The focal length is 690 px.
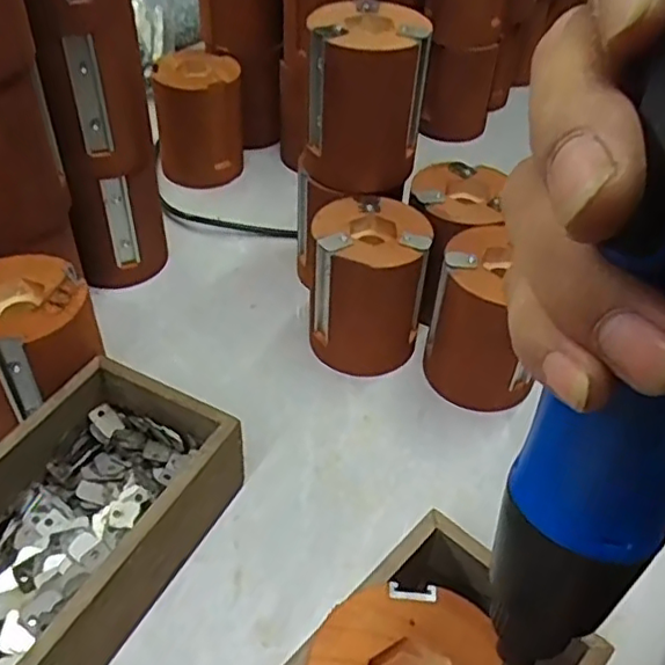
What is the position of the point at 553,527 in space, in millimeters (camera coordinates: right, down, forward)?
(52, 46, 162)

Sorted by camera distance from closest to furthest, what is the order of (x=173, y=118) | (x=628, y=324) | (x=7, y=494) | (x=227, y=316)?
(x=628, y=324), (x=7, y=494), (x=227, y=316), (x=173, y=118)

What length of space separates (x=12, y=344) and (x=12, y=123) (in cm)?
12.5

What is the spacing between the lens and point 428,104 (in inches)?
30.03

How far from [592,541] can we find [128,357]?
0.399 meters

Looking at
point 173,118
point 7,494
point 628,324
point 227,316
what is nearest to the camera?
point 628,324

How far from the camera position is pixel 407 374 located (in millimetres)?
500

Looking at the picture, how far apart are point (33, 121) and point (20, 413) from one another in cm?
16.9

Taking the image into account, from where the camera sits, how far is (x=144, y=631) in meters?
0.358

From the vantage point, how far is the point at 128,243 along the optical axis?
539 mm

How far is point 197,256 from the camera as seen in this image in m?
0.594

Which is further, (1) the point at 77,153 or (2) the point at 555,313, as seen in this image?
(1) the point at 77,153

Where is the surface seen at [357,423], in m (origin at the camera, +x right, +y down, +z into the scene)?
(0.017, 0.061, 0.462)

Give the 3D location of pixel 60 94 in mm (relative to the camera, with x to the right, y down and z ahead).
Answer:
(-172, -151, 439)

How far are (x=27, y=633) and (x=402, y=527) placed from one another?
207mm

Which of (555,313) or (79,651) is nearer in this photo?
(555,313)

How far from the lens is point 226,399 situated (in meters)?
0.481

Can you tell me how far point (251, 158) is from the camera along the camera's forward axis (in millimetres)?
714

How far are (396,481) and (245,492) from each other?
9.5 cm

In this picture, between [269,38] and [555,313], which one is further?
[269,38]

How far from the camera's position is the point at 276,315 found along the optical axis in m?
0.547

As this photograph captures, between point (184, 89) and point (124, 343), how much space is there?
0.811 feet

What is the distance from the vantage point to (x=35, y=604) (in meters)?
0.345
